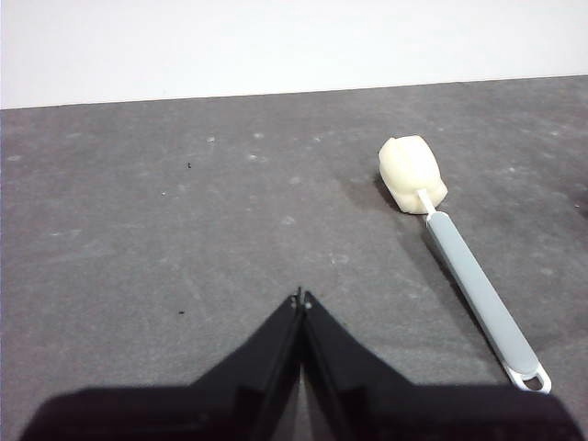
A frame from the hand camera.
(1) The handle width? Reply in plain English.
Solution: About 1.9 centimeters, judging by the image.
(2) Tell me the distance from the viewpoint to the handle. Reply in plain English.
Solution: It's roughly 24.5 centimeters from the lens.
